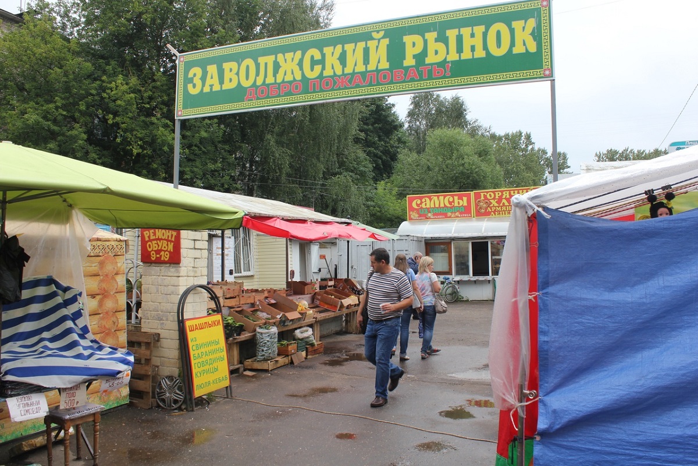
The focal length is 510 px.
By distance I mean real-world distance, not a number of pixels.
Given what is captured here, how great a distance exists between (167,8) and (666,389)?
72.3ft

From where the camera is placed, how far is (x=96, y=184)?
3.00m

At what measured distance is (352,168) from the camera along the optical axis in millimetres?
34094

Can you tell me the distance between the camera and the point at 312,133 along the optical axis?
78.3 feet

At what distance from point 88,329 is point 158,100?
1738cm

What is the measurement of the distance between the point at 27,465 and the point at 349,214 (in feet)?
75.2

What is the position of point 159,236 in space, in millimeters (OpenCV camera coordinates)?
(-2443, 49, 6531)

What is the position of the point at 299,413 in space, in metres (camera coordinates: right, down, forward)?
(-0.58, 2.10, 5.93)

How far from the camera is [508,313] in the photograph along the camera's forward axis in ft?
10.7

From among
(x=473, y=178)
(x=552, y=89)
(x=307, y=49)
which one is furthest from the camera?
(x=473, y=178)

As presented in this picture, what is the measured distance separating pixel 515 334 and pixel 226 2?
23.0 meters

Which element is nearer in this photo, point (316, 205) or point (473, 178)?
point (316, 205)

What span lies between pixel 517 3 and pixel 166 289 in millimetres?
5529

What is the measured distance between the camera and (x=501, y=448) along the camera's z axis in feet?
10.7

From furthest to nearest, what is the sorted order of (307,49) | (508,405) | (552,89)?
(307,49) → (552,89) → (508,405)

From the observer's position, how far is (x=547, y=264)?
3.12 m

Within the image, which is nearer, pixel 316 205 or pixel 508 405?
pixel 508 405

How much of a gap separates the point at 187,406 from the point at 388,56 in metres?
5.00

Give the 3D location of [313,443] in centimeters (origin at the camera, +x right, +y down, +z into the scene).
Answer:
(-35, 207, 501)

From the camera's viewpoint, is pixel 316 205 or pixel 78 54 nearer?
pixel 78 54

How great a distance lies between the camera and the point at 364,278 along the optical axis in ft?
69.8

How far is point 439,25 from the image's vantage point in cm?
637

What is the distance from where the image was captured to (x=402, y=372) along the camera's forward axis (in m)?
6.48
